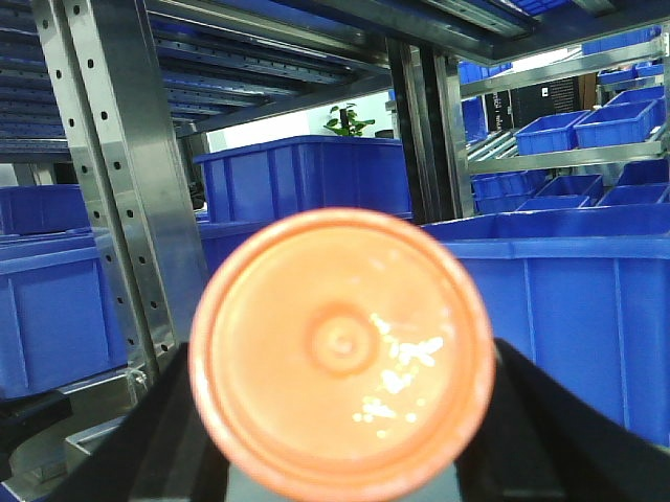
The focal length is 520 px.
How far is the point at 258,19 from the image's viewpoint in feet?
2.486

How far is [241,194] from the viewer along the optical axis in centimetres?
103.6

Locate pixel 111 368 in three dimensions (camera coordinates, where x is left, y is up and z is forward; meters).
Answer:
(0.288, -0.175, 0.675)

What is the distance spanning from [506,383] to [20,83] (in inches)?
36.98

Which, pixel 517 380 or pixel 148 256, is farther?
pixel 148 256

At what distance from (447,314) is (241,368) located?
0.120ft

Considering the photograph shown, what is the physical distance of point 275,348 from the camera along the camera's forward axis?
0.090 meters

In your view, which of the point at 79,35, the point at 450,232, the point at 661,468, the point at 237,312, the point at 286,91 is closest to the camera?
the point at 661,468

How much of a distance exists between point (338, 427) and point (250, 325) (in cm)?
2.3

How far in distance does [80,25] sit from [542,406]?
20.57 inches

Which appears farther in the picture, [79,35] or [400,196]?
[400,196]

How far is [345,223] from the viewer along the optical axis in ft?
0.313

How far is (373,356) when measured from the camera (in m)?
0.090

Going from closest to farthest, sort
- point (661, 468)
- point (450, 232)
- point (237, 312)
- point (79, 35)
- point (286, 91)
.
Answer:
point (661, 468), point (237, 312), point (79, 35), point (450, 232), point (286, 91)

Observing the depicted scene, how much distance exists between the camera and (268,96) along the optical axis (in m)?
1.122

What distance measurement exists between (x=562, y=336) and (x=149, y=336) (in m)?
0.416

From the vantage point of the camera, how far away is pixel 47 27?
1.662 feet

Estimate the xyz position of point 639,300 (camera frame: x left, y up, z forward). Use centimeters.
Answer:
(-22.6, -5.0, 38.8)

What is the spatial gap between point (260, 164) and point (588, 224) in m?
0.582

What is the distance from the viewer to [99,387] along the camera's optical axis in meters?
0.643

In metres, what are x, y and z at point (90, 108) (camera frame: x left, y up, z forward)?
(0.237, 0.122, 0.508)

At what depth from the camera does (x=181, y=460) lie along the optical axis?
8.1 centimetres

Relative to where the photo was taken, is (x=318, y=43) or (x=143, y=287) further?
(x=318, y=43)
